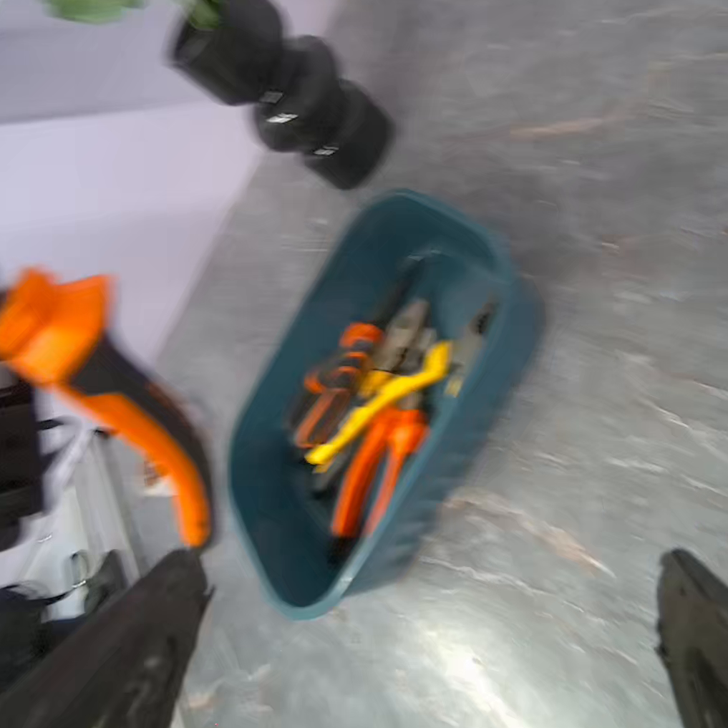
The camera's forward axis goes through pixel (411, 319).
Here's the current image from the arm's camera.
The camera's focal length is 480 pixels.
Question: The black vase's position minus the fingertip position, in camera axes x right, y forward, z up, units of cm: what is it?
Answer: -9.2, 32.0, 20.6

